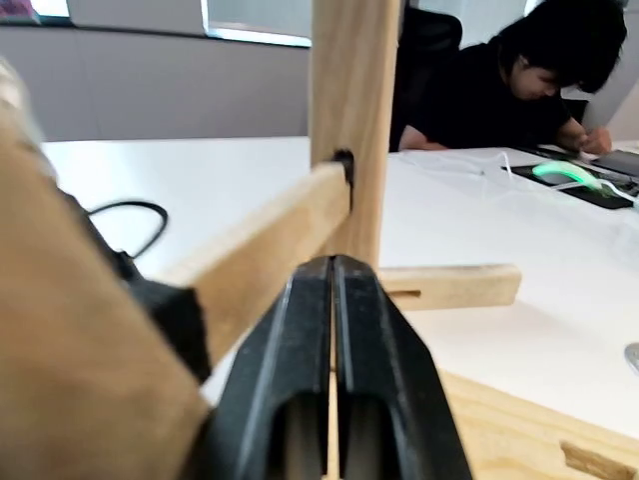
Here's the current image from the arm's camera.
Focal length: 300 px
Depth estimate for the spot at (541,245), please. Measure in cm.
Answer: 38.3 cm
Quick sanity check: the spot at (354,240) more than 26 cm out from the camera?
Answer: no
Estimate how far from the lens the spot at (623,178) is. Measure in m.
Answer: 0.672 m
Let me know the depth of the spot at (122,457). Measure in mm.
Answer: 49 mm
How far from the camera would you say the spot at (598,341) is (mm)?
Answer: 243 mm
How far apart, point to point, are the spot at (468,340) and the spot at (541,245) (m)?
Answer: 0.234 m
